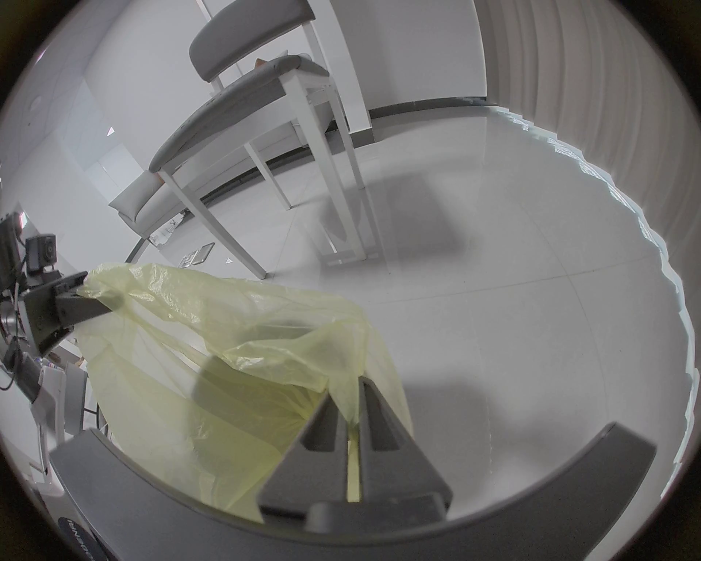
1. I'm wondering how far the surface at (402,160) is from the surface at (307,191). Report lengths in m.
Approximately 0.457 m.
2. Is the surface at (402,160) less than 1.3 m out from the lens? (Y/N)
Y.
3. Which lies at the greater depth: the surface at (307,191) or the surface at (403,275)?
The surface at (307,191).
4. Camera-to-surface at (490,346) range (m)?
Approximately 0.291 m.
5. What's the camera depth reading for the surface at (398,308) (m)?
Approximately 0.392 m.
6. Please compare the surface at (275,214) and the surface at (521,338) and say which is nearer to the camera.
The surface at (521,338).
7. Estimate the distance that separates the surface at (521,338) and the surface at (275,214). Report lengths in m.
Approximately 0.946 m.
